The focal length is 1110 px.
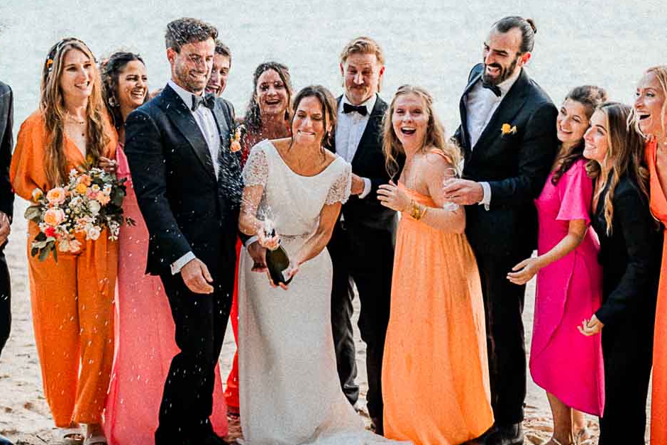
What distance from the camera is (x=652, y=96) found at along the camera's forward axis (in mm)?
5250

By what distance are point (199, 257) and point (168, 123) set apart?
0.69 m

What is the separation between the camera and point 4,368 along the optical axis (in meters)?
7.80

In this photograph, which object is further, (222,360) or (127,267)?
(222,360)

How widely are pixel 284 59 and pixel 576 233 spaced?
32.8 metres

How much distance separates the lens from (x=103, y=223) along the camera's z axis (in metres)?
5.74

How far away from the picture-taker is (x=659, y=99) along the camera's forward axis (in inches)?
206

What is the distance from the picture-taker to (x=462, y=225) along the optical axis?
591cm

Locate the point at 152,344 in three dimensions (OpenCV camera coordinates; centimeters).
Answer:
(-98, 66, 596)

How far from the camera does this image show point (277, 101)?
20.3ft

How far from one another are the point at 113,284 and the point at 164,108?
1.14 m

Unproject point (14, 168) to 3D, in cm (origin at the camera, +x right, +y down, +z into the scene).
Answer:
(-173, -29, 594)

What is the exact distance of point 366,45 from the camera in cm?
619

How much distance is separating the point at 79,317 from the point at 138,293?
0.40m

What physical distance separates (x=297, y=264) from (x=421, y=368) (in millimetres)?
875

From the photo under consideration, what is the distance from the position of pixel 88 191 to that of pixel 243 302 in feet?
3.48

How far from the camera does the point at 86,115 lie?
592 centimetres

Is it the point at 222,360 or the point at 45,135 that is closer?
the point at 45,135

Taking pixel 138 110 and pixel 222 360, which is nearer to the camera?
pixel 138 110

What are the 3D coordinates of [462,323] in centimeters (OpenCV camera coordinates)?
(69, 54, 595)

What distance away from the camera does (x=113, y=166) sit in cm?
582
